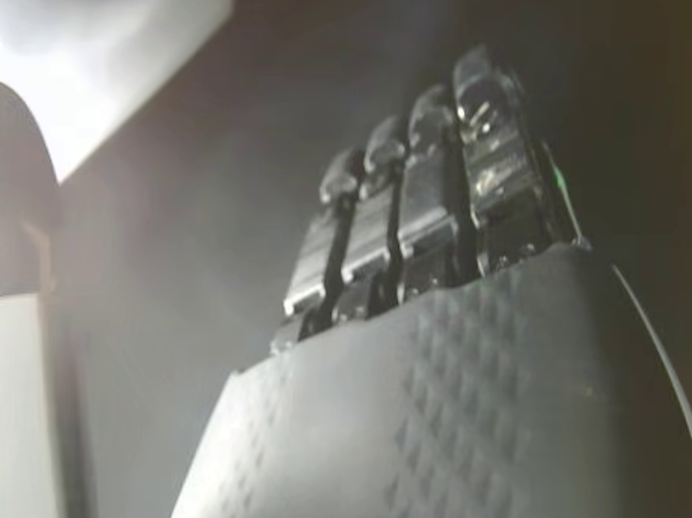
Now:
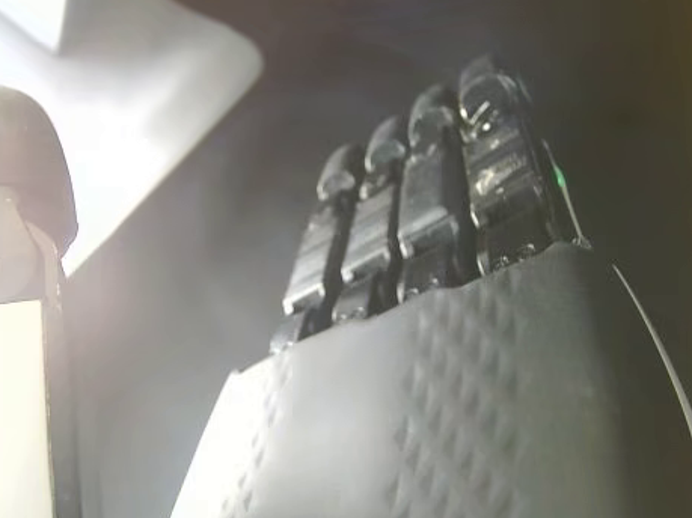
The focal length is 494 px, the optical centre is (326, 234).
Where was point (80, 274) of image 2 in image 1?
hidden
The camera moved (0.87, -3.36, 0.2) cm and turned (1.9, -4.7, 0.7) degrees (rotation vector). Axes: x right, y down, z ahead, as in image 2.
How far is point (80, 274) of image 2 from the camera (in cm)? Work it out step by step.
Same point in image 1: hidden, so can't triangulate
Estimated depth ≈ 39.9 cm
